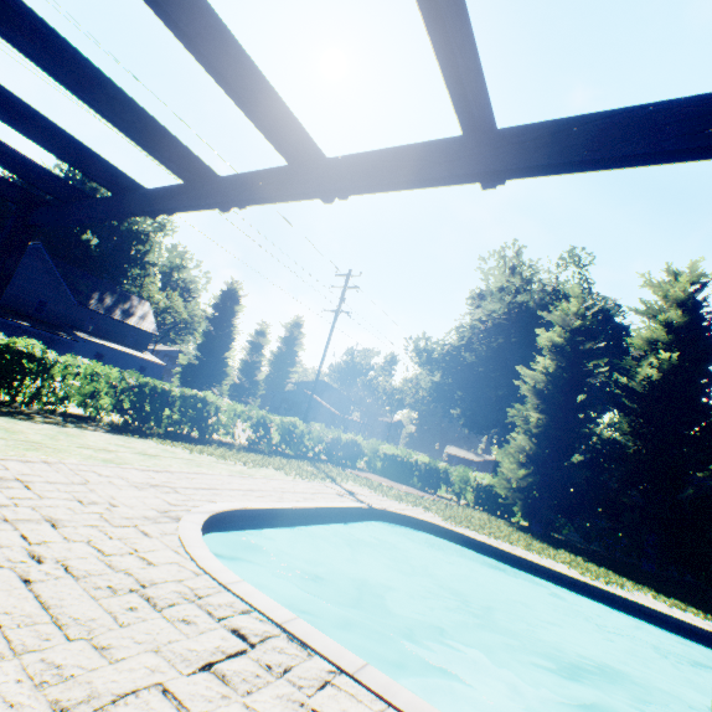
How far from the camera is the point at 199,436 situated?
54.1ft

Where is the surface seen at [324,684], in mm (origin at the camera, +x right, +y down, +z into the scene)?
(-264, 2664, 3314)

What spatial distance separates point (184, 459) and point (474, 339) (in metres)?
28.4

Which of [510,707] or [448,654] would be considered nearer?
[510,707]

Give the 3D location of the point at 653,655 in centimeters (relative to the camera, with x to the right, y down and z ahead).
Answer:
(711, 717, 996)

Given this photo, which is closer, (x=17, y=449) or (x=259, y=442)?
(x=17, y=449)

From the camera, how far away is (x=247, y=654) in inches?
133

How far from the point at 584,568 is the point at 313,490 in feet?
28.8

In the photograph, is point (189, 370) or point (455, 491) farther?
point (189, 370)

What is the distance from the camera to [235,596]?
4.29 m

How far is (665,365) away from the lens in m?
17.2

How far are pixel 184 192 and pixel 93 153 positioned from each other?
0.85 meters

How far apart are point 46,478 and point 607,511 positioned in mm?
20004

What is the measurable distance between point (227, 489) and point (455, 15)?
9434 millimetres

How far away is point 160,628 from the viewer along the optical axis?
3354 mm

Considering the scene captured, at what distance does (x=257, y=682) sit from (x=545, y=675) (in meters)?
11.2

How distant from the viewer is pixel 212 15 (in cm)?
130

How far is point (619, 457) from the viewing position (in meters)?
17.9

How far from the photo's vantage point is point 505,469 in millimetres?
19336

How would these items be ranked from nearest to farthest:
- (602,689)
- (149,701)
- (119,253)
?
(149,701) → (602,689) → (119,253)

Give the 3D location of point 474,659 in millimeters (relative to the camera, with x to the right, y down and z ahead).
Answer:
(3194, 8216, 11145)

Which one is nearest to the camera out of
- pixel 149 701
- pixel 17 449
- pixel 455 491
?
pixel 149 701

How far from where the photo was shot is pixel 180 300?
60.4 meters
